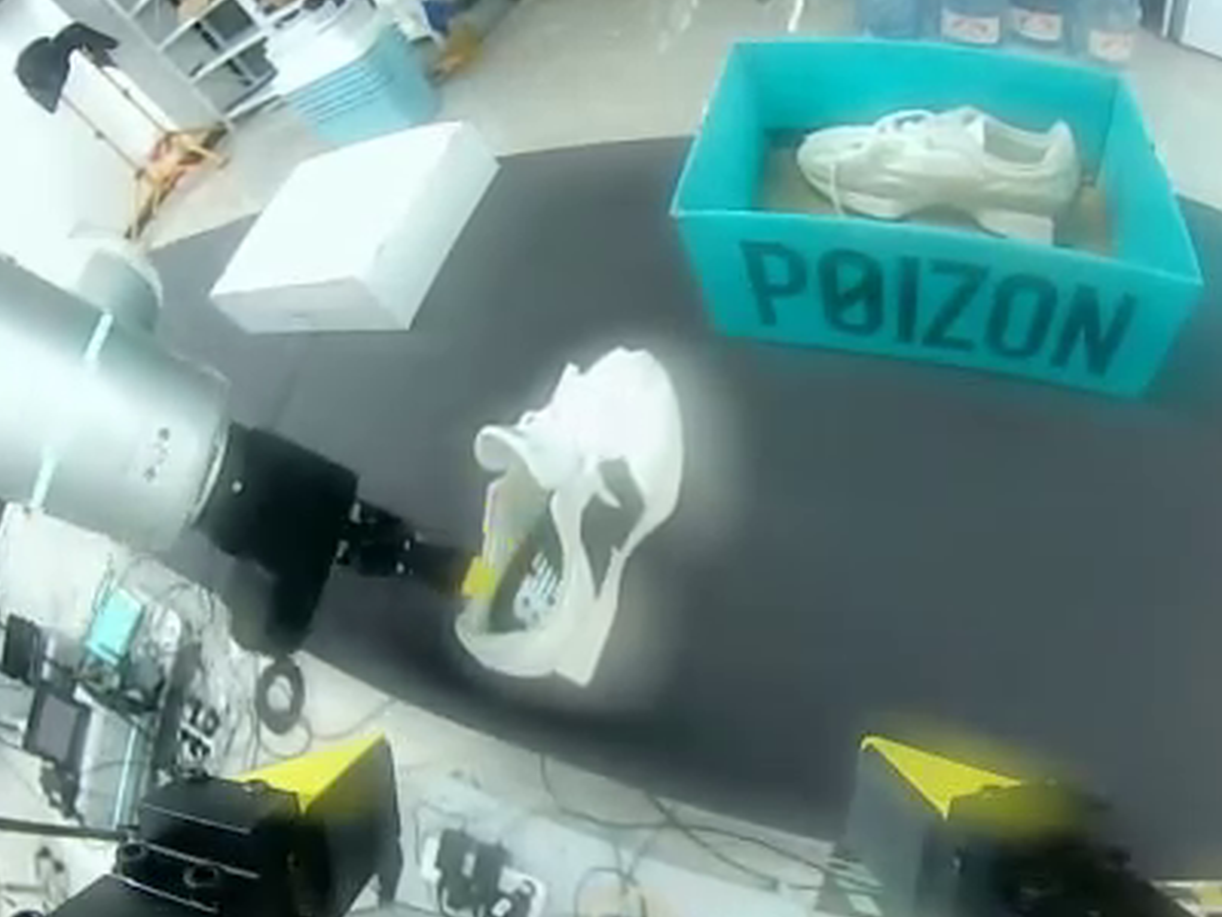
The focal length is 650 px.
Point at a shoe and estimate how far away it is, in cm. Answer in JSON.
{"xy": [588, 463], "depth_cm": 48.7}
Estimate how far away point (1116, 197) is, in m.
0.446
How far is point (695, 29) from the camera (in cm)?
211.6
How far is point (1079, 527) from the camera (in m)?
0.418
